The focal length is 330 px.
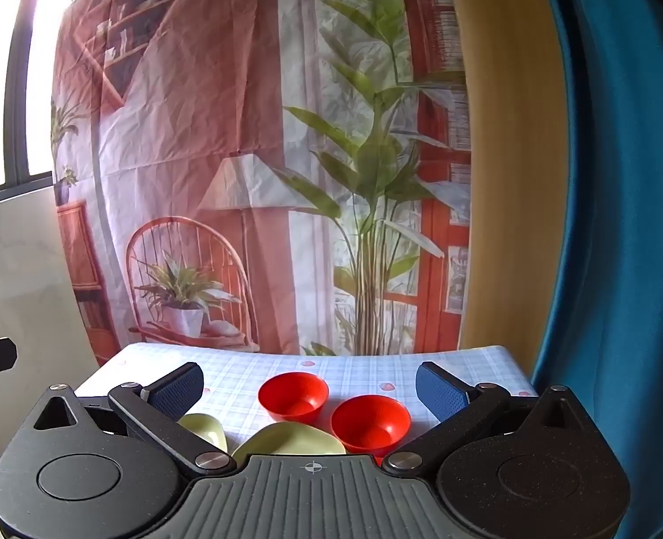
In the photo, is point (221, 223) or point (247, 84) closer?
point (247, 84)

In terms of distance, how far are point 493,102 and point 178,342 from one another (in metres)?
1.007

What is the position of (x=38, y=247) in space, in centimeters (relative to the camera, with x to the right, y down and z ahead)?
(-108.4, -10.2, 86.1)

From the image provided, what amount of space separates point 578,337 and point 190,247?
33.66 inches

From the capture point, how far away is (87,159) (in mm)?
737

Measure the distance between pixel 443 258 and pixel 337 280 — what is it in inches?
9.37

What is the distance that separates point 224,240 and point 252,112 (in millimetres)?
303

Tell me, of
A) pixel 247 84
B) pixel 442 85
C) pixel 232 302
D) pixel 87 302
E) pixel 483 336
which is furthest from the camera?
pixel 87 302

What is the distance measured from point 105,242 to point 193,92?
0.518 meters

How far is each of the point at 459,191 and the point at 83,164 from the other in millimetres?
1017

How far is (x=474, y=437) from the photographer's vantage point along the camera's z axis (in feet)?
0.203

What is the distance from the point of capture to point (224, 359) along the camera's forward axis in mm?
690

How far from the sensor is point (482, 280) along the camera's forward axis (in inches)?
26.31

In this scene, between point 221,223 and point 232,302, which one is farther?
point 232,302

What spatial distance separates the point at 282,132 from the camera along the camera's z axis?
0.644m

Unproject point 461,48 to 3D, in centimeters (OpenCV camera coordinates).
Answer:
(27.2, -45.6, 52.6)

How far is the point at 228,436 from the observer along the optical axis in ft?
1.521

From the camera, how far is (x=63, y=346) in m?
0.970

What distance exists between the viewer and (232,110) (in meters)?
0.644

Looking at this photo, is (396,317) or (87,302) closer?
(396,317)

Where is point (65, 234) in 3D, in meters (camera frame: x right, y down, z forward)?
(-0.885, -0.133, 0.835)

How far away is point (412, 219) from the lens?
657mm

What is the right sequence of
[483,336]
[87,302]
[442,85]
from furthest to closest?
[87,302] → [483,336] → [442,85]
